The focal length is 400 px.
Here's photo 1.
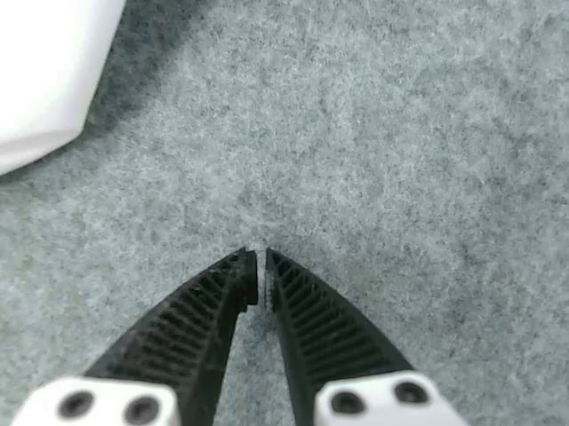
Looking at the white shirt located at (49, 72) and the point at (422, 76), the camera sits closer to the white shirt located at (49, 72).
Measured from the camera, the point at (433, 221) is 14.3 centimetres away.
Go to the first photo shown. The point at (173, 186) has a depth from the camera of 13.5 centimetres.
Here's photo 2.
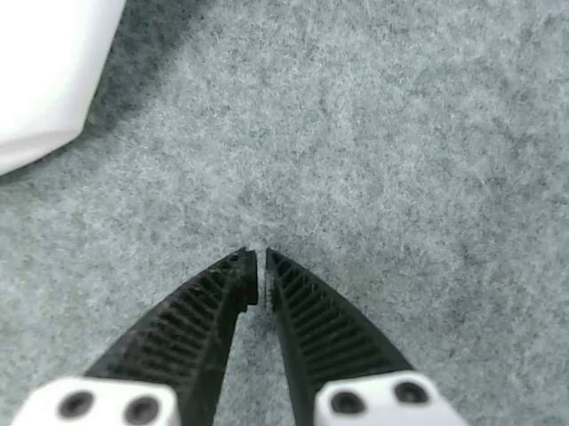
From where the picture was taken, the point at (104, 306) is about 13.1 centimetres away.
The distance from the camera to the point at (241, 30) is 13.9 centimetres.
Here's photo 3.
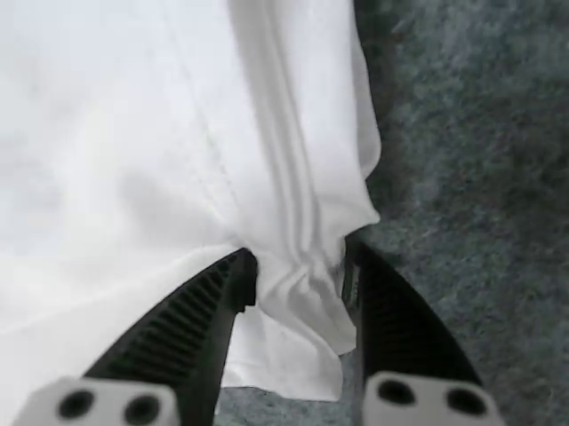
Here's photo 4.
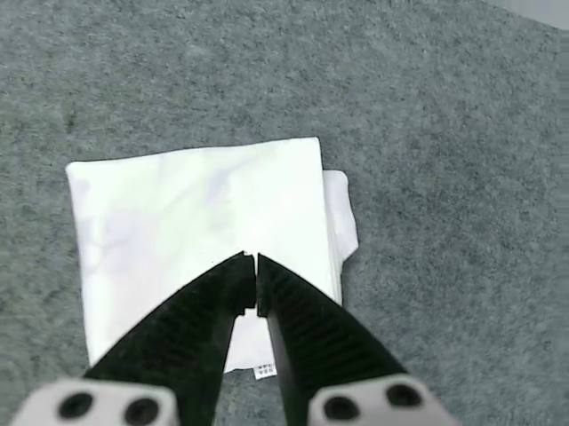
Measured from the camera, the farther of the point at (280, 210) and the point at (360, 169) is the point at (360, 169).
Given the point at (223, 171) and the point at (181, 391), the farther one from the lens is the point at (223, 171).
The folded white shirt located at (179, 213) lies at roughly 24.5 centimetres from the camera.
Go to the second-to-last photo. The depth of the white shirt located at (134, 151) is 10.9 centimetres.
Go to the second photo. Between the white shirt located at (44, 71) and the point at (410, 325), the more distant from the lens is the point at (410, 325).
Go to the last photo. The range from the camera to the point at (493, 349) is 30.9 centimetres.
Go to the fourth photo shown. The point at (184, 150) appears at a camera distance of 25.1 centimetres.
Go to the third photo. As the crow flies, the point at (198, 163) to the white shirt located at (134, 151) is 1.7 centimetres.
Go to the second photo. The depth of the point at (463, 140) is 14.5 centimetres.
